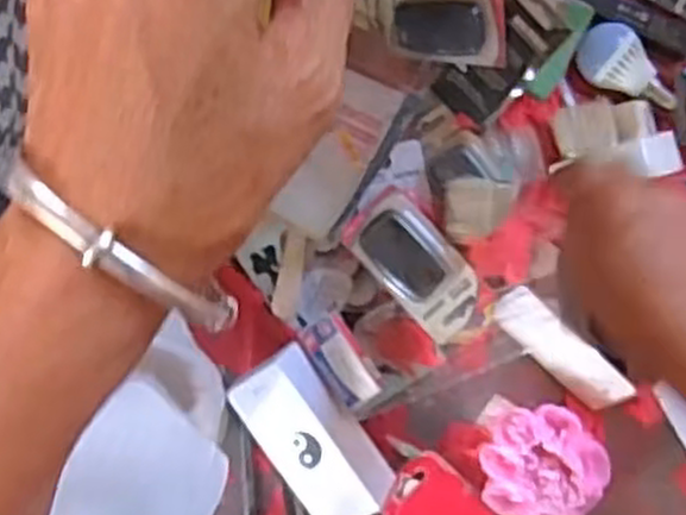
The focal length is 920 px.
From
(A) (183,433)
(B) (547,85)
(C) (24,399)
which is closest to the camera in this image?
(C) (24,399)

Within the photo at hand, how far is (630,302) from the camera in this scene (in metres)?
0.433

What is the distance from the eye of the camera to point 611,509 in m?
0.722

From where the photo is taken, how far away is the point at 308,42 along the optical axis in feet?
0.684

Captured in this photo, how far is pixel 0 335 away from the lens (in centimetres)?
20.3

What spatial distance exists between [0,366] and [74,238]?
0.032 meters

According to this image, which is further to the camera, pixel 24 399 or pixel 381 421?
pixel 381 421

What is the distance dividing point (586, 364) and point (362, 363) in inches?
6.69

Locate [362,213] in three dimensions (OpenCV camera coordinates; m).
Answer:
(0.016, -0.032, 0.664)

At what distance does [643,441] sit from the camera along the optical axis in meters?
0.703

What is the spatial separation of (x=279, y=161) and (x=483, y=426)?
53.1cm

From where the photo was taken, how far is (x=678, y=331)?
1.338 feet

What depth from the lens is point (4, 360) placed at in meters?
0.201

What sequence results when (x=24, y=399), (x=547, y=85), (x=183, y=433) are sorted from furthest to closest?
(x=547, y=85) > (x=183, y=433) > (x=24, y=399)

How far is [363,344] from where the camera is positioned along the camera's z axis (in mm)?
685

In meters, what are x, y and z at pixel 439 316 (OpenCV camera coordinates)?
(0.071, 0.043, 0.656)

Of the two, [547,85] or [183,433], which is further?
[547,85]

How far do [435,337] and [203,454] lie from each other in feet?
0.960

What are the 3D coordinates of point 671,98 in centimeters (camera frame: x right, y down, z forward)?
(24.2, -11.7, 65.8)

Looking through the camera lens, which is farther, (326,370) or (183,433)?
(326,370)

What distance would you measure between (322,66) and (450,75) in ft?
1.509

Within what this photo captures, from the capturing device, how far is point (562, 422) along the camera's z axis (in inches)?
26.79

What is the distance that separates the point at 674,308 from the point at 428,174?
28.7 centimetres
